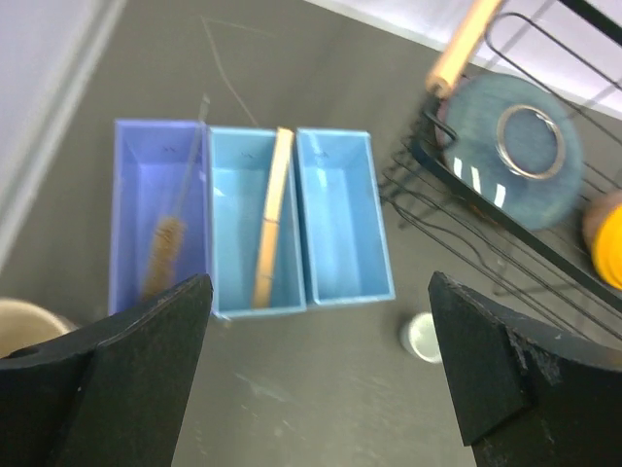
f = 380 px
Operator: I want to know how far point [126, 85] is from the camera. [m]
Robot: 0.42 meters
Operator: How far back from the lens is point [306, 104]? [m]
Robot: 0.47 meters
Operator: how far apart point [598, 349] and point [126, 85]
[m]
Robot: 0.47 meters
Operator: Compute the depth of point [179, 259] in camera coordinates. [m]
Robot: 0.37 meters
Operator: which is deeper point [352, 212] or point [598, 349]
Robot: Point [352, 212]
